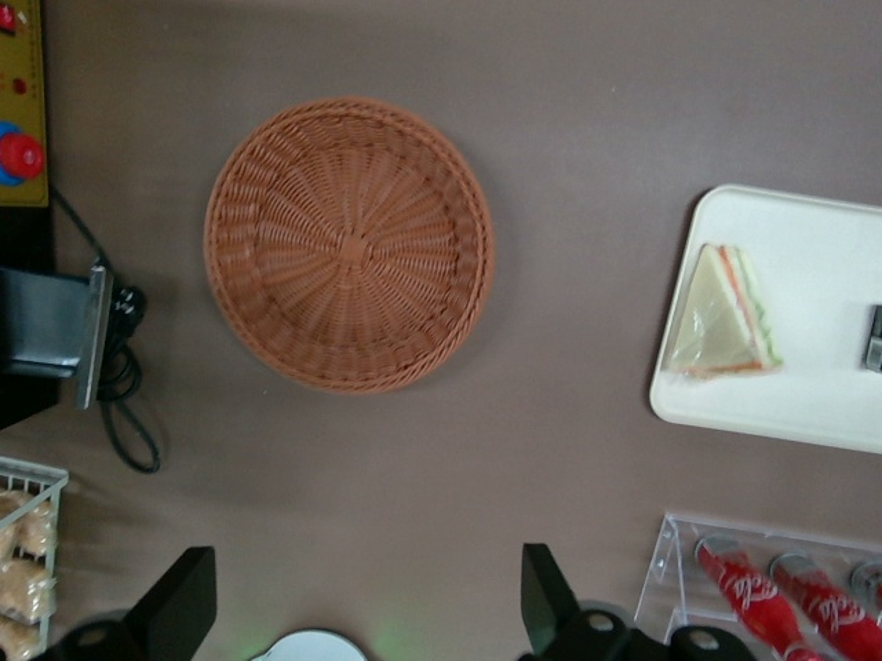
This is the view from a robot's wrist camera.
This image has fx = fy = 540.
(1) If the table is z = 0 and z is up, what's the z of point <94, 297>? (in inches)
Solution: 3.0 inches.
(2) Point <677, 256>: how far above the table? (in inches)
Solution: 0.0 inches.
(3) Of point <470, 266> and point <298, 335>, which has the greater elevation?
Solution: Point <470, 266>.
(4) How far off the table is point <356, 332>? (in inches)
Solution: 0.6 inches.
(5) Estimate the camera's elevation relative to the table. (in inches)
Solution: 23.4 inches.
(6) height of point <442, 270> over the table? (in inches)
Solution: 0.7 inches.
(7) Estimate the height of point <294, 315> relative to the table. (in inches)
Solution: 0.6 inches.
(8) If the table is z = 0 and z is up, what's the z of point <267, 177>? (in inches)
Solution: 1.0 inches.
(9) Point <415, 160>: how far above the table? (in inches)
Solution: 1.1 inches.
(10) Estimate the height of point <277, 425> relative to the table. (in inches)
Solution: 0.0 inches.
